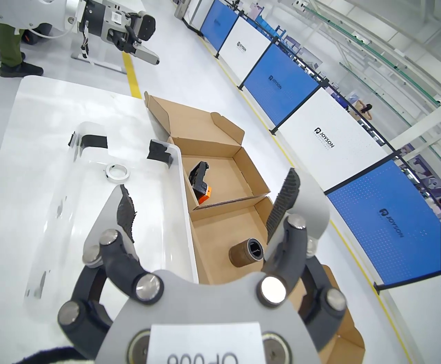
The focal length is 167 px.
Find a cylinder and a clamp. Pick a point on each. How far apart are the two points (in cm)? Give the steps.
Cylinder: at (246, 251), depth: about 36.6 cm
Clamp: at (200, 181), depth: about 41.6 cm
Offset in the image plane: about 18.6 cm
Depth offset = 41.6 - 36.6 = 5.0 cm
Distance = sqrt(offset in the image plane^2 + depth offset^2) = sqrt(18.6^2 + 5.0^2) = 19.3 cm
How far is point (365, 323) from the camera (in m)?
1.463
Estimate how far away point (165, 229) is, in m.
0.358
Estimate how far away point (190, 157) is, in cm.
54.5
